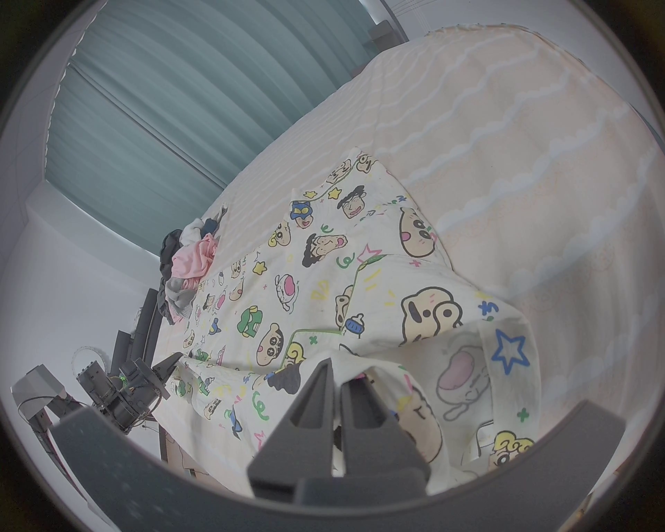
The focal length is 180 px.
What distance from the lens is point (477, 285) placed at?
10.6 cm

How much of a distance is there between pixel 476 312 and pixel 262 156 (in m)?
1.143

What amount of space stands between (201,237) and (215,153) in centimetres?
107.9

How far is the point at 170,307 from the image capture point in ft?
1.516

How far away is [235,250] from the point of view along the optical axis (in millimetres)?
406

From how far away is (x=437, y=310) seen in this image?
97mm

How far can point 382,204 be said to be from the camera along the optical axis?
0.166 m

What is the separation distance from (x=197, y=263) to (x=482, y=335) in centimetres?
65.1

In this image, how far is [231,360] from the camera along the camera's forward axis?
22.2 cm

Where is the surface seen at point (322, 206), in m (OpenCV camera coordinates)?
(-0.013, -0.084, 0.245)

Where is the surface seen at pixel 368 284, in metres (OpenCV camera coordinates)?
(0.030, 0.015, 0.144)

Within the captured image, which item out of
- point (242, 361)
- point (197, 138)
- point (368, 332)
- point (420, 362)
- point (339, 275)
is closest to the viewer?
point (420, 362)

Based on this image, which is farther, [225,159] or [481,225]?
[225,159]

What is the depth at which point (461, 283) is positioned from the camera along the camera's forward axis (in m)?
0.099

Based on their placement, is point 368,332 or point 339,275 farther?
point 339,275

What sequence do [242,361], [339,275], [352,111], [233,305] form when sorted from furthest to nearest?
[352,111], [233,305], [242,361], [339,275]

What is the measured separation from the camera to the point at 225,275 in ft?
1.170

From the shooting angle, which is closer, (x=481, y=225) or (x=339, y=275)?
(x=481, y=225)

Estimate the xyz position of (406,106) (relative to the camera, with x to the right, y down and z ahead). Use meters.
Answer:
(0.132, -0.282, 0.237)

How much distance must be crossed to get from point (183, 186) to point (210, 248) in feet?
4.682

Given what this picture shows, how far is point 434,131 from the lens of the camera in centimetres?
18.4

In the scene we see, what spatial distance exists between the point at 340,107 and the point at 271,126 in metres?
0.919

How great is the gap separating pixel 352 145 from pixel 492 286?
31.8 centimetres
